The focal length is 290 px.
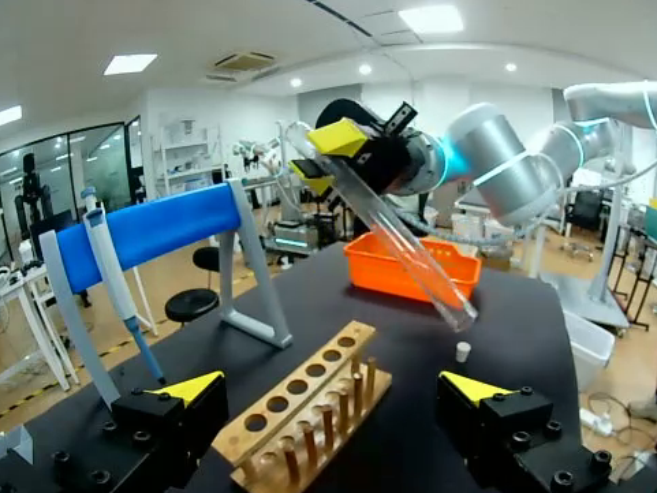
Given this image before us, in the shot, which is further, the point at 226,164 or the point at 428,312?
the point at 226,164

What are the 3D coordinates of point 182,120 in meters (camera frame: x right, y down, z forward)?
(-2.405, -2.136, 4.065)

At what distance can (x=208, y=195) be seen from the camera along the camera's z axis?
0.376m

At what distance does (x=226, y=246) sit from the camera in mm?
466

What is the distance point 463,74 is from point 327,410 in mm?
5397

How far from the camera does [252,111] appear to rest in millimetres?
5375

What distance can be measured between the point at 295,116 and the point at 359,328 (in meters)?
6.864

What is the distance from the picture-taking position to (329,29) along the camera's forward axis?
274.5 cm

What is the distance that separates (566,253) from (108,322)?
5.047 metres

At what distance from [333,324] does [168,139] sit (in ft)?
15.730

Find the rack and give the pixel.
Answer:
(303, 418)

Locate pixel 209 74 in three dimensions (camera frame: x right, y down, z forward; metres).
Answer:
(-1.894, -2.819, 3.805)

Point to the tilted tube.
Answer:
(404, 236)

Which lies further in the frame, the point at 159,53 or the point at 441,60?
the point at 441,60

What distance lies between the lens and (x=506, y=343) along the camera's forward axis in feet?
1.380

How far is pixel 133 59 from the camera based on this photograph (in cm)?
233.9

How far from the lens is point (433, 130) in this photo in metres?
4.679

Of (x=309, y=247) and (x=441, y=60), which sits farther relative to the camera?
(x=441, y=60)

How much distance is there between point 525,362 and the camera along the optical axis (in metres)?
0.367
